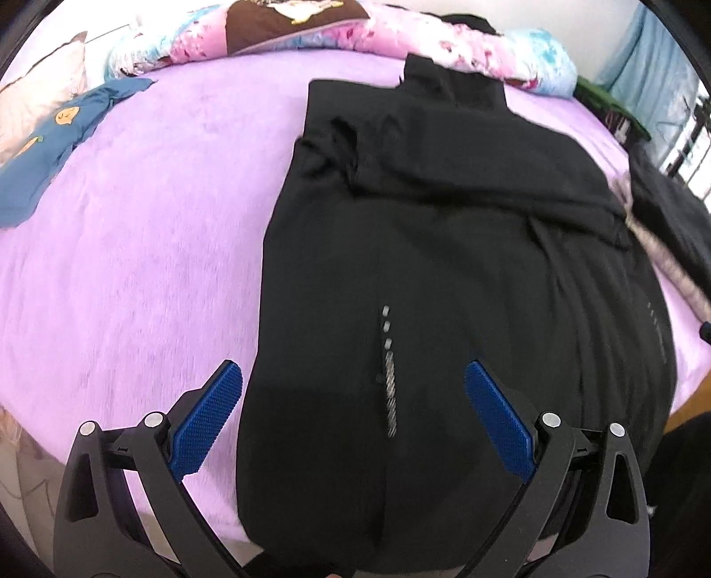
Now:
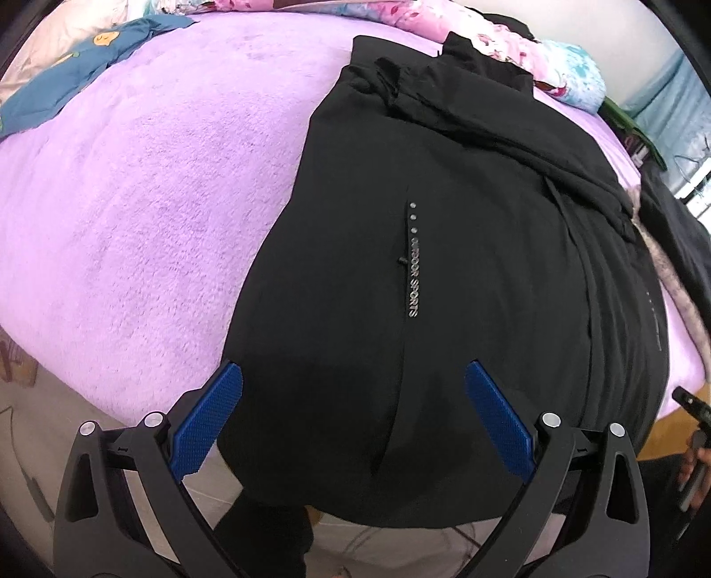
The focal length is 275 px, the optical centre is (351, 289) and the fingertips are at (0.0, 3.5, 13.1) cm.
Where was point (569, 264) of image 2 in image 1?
[557, 319]
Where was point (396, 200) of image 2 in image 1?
[366, 308]
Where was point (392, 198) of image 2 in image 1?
[361, 307]
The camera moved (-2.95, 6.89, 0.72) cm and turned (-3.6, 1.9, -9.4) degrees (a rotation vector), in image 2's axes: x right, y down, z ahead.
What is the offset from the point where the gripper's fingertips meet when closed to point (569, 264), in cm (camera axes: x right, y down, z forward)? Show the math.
Same point in image 1: (557, 319)
Lens distortion: too large to triangulate
Estimated depth ≈ 18.8 cm
Right of the camera ≈ 19.5 cm
Down from the camera ≈ -2.2 cm
Offset = (right, down, depth) − fingertips = (19.5, -2.2, 18.8) − (0.0, 3.5, 13.1) = (19.5, -5.7, 5.7) cm
Between the fingers? no
